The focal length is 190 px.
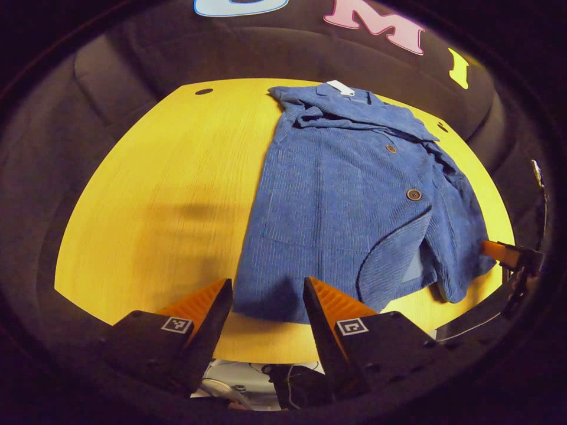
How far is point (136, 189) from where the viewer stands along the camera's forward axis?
22.9 centimetres

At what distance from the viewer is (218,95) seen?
1.346 ft

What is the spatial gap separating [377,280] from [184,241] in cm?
22.5

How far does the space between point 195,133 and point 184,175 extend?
0.123 metres

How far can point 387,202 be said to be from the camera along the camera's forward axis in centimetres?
23.9

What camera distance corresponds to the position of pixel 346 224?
0.709 feet

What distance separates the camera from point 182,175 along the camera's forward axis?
0.805ft

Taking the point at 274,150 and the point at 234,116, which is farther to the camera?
the point at 234,116

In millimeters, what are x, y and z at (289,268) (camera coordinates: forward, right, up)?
(185, 7, -65)

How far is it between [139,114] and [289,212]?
0.749 metres

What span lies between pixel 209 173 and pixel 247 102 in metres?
0.274

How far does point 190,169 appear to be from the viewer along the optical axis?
0.826 feet

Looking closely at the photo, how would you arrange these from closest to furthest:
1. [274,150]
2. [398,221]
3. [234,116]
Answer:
[398,221] → [274,150] → [234,116]

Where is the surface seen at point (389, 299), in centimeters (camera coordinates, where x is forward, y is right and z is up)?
(16.7, 12.2, -10.9)

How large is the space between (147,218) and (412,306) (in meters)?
0.370

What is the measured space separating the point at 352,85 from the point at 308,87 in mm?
257

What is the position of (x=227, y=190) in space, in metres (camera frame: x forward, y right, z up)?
(0.235, -0.072, 0.032)

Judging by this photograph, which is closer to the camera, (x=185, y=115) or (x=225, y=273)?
(x=225, y=273)

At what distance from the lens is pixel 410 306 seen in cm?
16.7

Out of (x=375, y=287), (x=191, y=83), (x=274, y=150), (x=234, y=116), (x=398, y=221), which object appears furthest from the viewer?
(x=191, y=83)

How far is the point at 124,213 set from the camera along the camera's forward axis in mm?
204

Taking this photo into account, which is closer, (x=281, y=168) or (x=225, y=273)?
(x=225, y=273)

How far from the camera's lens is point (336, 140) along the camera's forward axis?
0.979ft
